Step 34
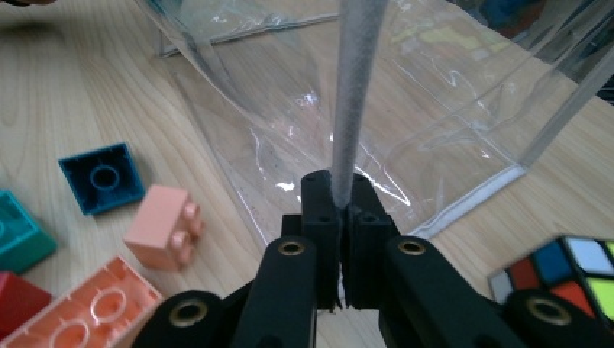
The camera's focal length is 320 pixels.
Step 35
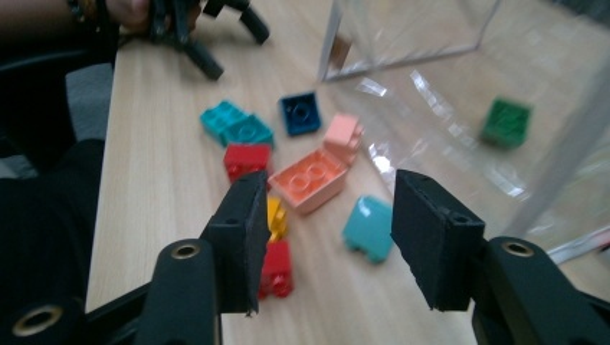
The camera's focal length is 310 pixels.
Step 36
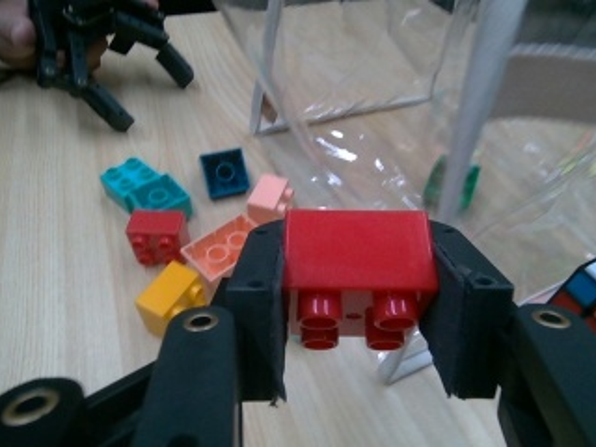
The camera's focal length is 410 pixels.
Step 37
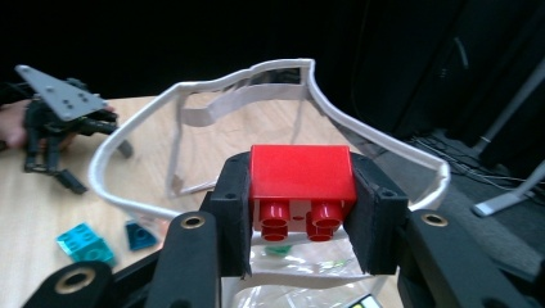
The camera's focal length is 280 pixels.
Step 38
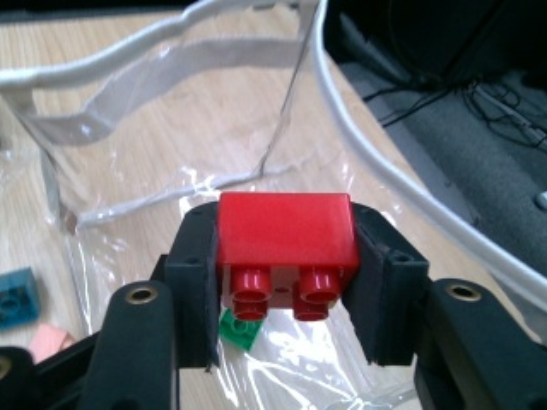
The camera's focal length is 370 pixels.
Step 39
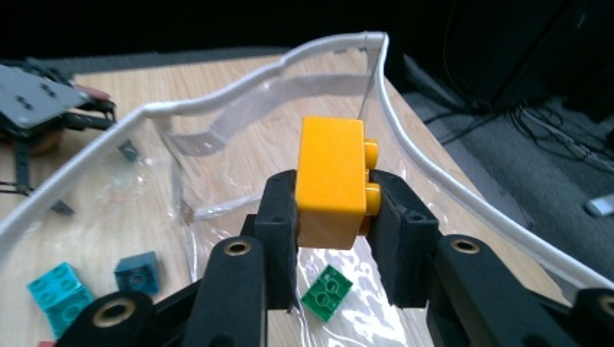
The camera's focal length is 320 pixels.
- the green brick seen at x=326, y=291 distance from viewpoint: 30 cm
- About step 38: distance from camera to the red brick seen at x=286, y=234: 9 cm
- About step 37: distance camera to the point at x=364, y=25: 144 cm
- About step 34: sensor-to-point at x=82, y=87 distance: 24 cm
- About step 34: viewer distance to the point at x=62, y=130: 21 cm
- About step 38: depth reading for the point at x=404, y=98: 157 cm
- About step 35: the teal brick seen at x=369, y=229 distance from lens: 20 cm
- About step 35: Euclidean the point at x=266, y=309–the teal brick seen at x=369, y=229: 8 cm
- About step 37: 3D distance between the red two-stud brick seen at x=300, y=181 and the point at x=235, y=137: 46 cm
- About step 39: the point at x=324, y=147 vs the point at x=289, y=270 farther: The point at x=324, y=147
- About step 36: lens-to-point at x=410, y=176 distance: 34 cm
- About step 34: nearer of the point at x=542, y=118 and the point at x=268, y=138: The point at x=268, y=138
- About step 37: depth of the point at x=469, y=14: 126 cm
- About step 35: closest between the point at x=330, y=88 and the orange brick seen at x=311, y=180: The orange brick seen at x=311, y=180
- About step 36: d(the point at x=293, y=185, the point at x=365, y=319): 24 cm
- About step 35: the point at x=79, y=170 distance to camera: 34 cm
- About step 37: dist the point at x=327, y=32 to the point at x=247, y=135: 110 cm
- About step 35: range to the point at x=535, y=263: 6 cm
